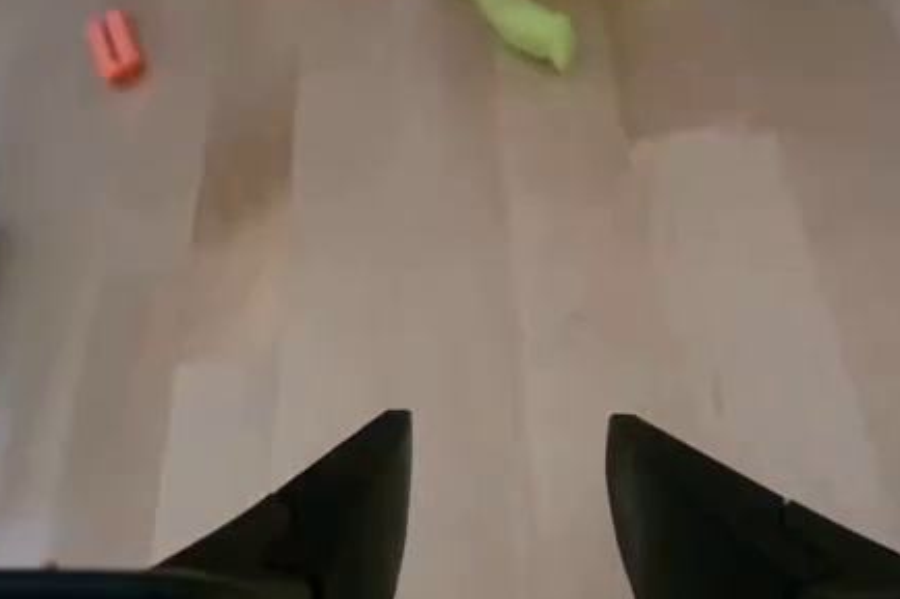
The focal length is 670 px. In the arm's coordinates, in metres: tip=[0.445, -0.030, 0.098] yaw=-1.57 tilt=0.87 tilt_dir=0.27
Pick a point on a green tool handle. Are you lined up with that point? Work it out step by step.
Green tool handle: at (525, 23)
Spot straight below the gripper: (587, 545)
Gap right in the image ≈ -0.003 m
Gap up in the image ≈ 0.198 m
Image right, in the arm's axes = (cos(yaw), sin(yaw)) = (cos(-1.57), sin(-1.57)) = (0.001, -1.000)
Image up, in the arm's axes = (-sin(yaw), cos(yaw)) = (1.000, 0.001)
Move = gap right × image right + gap up × image up = -0.003 × (0.001, -1.000) + 0.198 × (1.000, 0.001) = (0.198, 0.003) m
New position = tip + move = (0.445, -0.030) + (0.198, 0.003) = (0.643, -0.027) m
Length of the move = √(0.198² + 0.003²) = 0.198 m
Lined up (within 0.02 m)? 0.198 ≥ 0.02, so no
